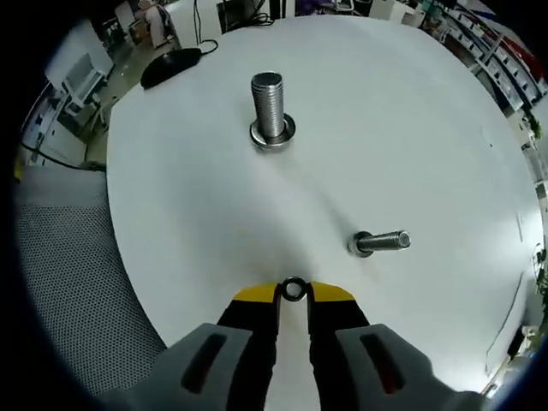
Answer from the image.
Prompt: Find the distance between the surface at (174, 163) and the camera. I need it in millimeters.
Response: 148

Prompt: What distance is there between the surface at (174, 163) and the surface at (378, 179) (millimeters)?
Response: 192

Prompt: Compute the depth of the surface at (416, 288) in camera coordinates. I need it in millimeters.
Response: 119

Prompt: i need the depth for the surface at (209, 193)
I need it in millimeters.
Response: 140

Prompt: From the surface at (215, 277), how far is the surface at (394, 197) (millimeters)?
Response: 165

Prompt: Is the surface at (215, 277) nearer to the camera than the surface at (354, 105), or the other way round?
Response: surface at (215, 277)

